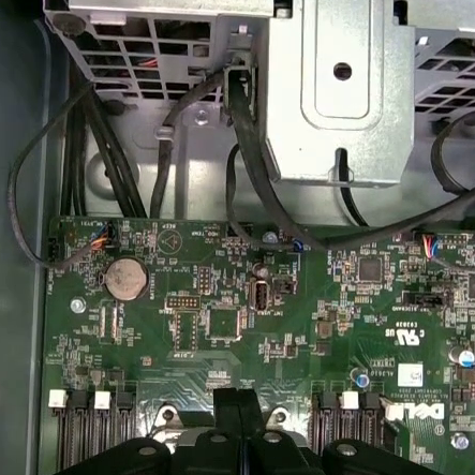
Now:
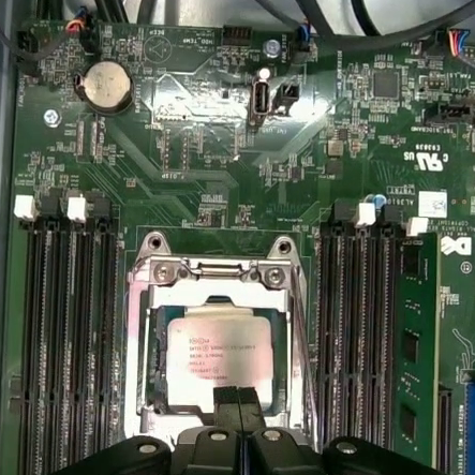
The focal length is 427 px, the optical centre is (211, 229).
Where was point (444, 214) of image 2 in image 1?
[420, 384]
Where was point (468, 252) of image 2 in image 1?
[441, 416]
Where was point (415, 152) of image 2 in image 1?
[395, 329]
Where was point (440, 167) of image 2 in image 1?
[417, 342]
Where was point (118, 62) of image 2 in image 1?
[135, 255]
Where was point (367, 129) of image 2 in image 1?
[353, 309]
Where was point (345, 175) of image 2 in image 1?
[334, 351]
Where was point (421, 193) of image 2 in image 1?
[400, 365]
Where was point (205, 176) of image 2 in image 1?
[211, 355]
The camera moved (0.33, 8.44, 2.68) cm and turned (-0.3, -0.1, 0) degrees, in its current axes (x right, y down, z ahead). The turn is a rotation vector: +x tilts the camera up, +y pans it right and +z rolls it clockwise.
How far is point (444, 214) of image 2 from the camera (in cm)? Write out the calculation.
In image 1: (420, 384)
Lens distortion: small
Corrected for the turn = (420, 384) rotated by (0.3, 0.1, 0) degrees = (421, 382)
Disparity in y = 382 − 214 = 168 px
Pixels from centre = 382 − 229 = 153 px
Depth = (focal length × move down − pixels from centre × move ahead) / disparity = (427 × 8.44 − 153 × 2.68) / 168 = (3603.88 − 410.04) / 168 = 3193.84 / 168 = 19.0 cm
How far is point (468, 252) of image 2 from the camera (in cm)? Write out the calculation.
In image 1: (441, 416)
Lens distortion: small
Corrected for the turn = (441, 416) rotated by (0.3, 0.1, 0) degrees = (441, 414)
Disparity in y = 414 − 252 = 162 px
Pixels from centre = 414 − 229 = 185 px
Depth = (focal length × move down − pixels from centre × move ahead) / disparity = (427 × 8.44 − 185 × 2.68) / 162 = (3603.88 − 495.8) / 162 = 3108.08 / 162 = 19.2 cm
